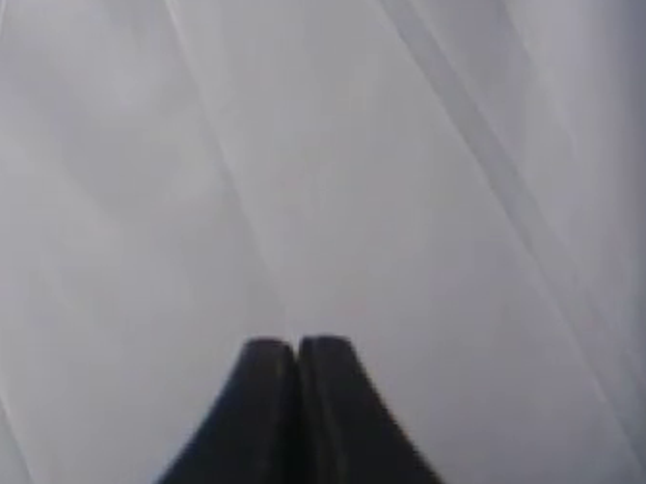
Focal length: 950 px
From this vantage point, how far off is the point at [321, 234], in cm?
80.5
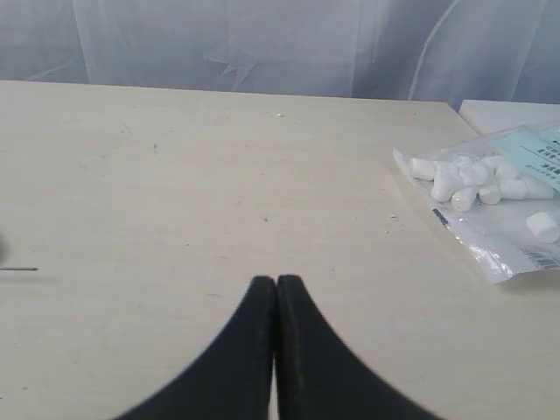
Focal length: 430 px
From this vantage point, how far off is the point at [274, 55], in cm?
76.0
